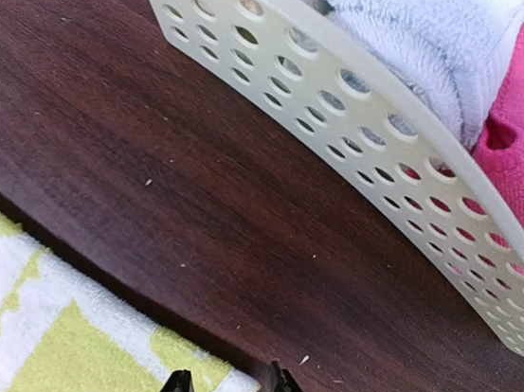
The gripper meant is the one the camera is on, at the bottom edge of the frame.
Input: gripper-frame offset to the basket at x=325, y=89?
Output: Right 24 mm, up 86 mm, forward 18 mm
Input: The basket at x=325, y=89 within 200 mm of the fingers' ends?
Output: Yes
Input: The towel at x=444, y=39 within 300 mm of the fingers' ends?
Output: Yes
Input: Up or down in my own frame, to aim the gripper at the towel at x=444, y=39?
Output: Up
